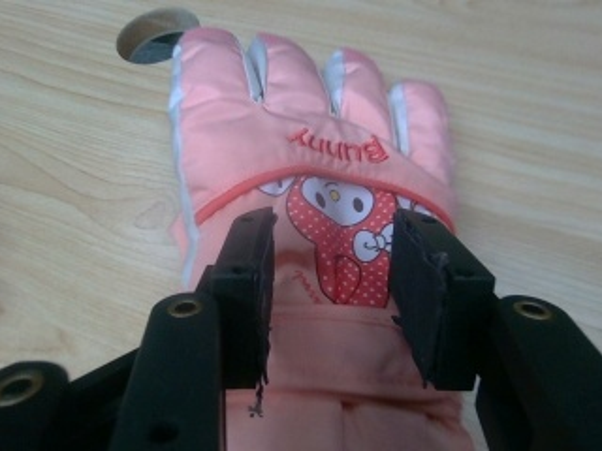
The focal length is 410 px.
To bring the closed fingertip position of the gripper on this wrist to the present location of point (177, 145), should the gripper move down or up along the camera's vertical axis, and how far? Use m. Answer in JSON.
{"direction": "up", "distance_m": 0.030}

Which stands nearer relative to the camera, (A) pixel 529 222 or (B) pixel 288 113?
(B) pixel 288 113

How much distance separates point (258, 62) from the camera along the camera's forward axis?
14.9 centimetres

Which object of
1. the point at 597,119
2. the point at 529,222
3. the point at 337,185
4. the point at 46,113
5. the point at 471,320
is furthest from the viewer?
the point at 46,113

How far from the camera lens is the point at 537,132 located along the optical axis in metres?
0.176

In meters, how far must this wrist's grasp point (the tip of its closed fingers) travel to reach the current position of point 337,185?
0.024

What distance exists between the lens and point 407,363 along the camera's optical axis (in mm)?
89

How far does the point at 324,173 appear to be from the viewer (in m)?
0.125

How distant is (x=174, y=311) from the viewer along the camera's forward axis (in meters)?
0.069

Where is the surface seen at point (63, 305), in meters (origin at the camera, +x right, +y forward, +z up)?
(-0.093, 0.158, -0.031)

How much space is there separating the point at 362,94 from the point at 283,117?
0.037 metres

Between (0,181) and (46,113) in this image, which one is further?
(46,113)

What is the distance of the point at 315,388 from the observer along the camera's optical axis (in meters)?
0.083

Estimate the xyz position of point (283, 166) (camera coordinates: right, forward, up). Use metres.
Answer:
(-0.005, 0.122, 0.018)

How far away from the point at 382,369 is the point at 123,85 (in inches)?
7.96

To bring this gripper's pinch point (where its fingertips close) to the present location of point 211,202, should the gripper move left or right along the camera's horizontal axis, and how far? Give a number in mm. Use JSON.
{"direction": "left", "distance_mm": 29}

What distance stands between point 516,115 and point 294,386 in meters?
0.160

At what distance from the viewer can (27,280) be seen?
0.540ft

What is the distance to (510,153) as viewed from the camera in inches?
6.78

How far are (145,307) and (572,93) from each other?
0.673 ft

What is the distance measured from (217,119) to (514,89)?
14.2 centimetres

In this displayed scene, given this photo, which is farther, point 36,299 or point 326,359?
point 36,299

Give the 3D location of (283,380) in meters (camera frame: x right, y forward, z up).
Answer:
(-0.004, 0.084, -0.032)

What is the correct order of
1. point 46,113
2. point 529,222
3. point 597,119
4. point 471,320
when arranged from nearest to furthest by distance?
point 471,320 < point 529,222 < point 597,119 < point 46,113

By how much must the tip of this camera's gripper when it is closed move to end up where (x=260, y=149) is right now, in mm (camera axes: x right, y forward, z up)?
(-19, 11, 30)

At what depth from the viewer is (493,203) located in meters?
0.162

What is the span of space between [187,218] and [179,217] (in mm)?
65
